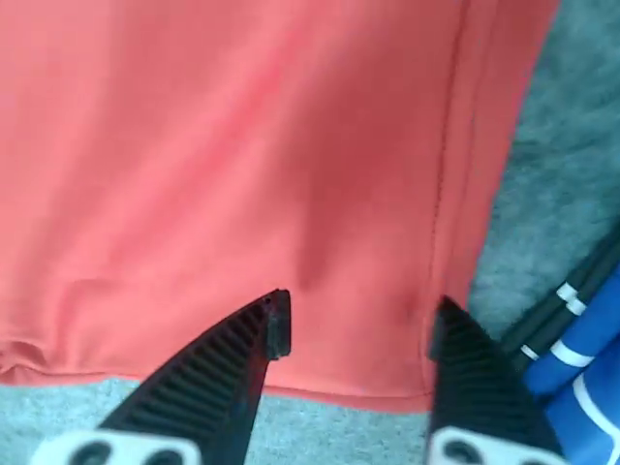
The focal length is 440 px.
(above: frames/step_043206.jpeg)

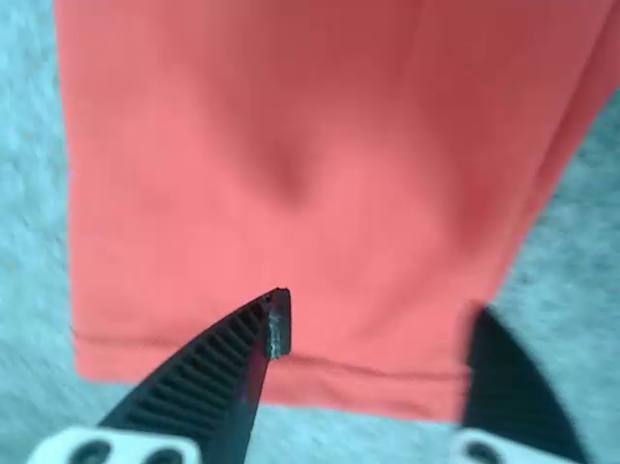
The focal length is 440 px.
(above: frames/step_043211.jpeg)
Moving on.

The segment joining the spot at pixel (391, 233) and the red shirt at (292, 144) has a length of 4.9cm.
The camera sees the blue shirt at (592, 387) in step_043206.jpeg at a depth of 12.5cm.
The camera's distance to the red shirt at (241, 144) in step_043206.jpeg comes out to 11.7cm.
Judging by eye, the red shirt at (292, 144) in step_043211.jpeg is 15.2cm from the camera.
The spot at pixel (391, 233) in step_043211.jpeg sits 16.3cm from the camera.
